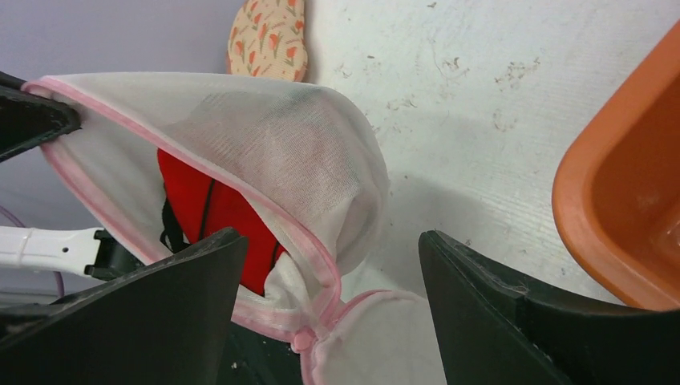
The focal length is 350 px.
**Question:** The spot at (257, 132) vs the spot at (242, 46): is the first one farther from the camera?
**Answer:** No.

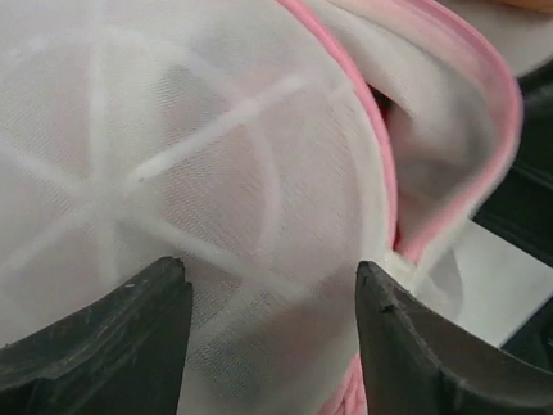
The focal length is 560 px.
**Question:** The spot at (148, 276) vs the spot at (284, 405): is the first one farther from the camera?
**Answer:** No.

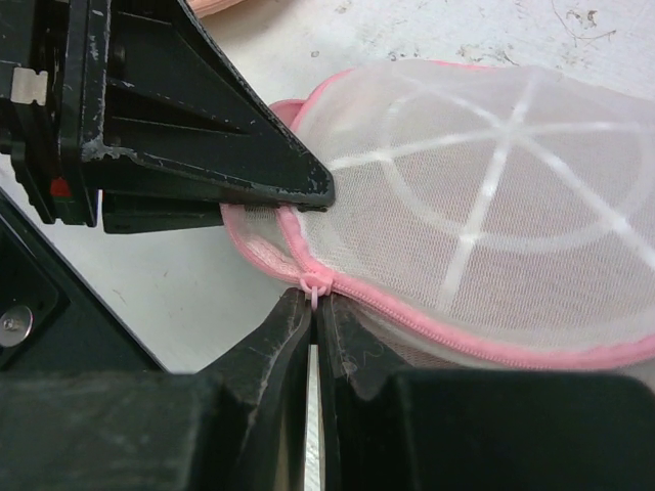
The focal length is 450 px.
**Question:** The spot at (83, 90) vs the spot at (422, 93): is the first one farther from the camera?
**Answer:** No.

